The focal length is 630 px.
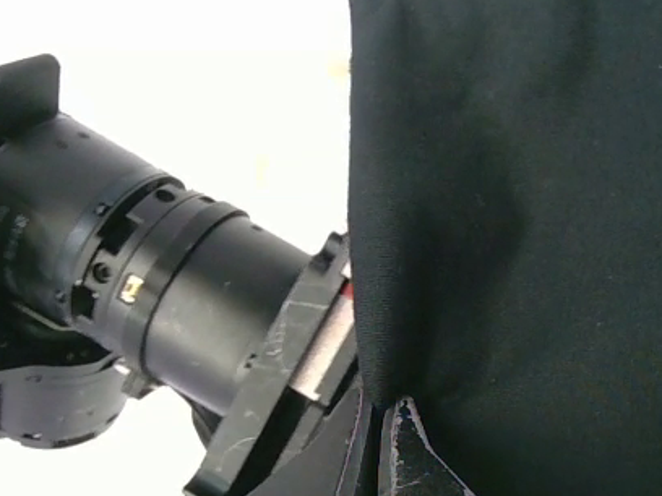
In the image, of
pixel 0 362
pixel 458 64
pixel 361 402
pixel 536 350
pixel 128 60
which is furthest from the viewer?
pixel 128 60

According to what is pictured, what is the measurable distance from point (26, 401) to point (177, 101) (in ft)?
0.80

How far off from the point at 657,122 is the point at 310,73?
18.9cm

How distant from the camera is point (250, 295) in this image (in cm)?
17.1

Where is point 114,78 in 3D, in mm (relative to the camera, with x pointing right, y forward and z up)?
(-156, 496, 122)

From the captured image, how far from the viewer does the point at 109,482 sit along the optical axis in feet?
1.59

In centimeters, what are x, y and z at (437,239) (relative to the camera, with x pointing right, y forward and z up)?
(2.7, 16.1, 0.2)

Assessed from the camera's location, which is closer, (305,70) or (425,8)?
(425,8)

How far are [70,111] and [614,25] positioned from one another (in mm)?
487

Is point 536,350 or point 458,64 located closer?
point 536,350

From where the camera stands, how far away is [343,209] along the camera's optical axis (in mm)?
286

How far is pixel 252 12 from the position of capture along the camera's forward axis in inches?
14.09

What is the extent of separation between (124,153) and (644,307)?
0.506ft

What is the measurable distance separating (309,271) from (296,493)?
7.9 centimetres

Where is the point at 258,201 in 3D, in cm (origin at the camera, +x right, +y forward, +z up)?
(-3.7, 34.5, 2.4)

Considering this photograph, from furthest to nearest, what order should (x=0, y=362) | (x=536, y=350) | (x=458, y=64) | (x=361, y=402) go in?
(x=0, y=362) → (x=458, y=64) → (x=536, y=350) → (x=361, y=402)

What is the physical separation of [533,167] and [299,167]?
0.551 feet

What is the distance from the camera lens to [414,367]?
152 mm

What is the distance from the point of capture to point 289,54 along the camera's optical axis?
1.081 ft

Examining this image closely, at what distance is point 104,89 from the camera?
20.05 inches

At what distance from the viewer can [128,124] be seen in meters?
0.47

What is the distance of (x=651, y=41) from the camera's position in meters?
0.17

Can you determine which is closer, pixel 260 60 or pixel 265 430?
pixel 265 430
